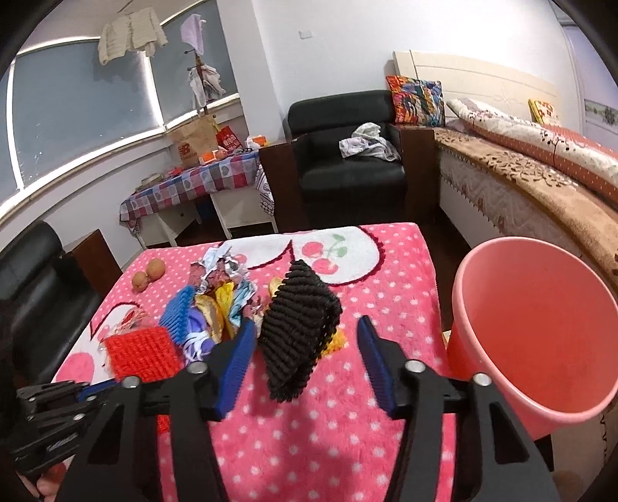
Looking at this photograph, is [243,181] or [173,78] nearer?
[243,181]

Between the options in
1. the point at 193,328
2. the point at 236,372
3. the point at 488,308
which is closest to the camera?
the point at 236,372

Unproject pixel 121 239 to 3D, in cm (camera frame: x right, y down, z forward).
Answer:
(-150.7, -18.7, 148.9)

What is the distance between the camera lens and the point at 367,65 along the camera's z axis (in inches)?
49.94

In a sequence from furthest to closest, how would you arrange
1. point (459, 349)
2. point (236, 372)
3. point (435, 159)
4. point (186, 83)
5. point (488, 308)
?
point (186, 83) > point (435, 159) > point (488, 308) > point (459, 349) > point (236, 372)

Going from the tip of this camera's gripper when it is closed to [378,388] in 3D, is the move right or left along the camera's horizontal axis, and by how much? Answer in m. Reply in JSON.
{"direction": "right", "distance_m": 0.025}

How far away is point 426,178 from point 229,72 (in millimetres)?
1651

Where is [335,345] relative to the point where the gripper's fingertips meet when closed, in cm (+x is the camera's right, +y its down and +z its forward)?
(2.2, 3.2, 5.9)

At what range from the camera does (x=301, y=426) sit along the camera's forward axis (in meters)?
0.141

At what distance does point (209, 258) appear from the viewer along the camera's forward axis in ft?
0.996

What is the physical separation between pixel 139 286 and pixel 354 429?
0.372 meters

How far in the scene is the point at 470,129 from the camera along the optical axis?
3.063 feet

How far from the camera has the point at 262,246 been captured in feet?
1.137

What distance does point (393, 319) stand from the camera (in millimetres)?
201

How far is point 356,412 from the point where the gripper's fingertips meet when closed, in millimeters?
79

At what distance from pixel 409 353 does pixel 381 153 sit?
1.209 meters

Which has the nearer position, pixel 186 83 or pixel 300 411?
pixel 300 411

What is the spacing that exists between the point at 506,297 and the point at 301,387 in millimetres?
273

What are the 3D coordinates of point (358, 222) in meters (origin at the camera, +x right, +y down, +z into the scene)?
(0.275, -0.215, 1.258)

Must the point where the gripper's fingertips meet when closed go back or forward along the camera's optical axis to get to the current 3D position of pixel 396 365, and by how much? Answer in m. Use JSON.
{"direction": "back", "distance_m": 0.052}

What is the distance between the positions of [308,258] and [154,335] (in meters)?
0.204

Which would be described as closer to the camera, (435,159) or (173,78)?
(435,159)

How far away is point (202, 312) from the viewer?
24.6cm

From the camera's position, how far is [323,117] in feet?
4.591

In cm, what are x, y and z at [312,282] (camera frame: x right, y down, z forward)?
(0.3, 1.3, 15.5)

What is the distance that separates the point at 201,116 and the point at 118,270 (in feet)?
4.585

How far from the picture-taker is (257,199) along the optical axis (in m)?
1.341
